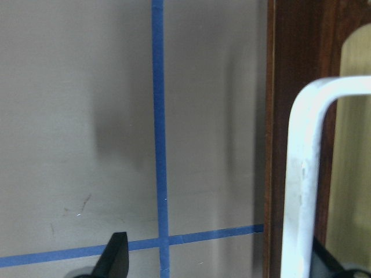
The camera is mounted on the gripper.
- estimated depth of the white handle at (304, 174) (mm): 135
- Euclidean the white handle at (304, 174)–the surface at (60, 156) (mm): 195
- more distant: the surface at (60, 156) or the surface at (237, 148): surface at (237, 148)
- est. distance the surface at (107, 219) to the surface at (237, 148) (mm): 144
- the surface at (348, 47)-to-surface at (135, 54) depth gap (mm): 60
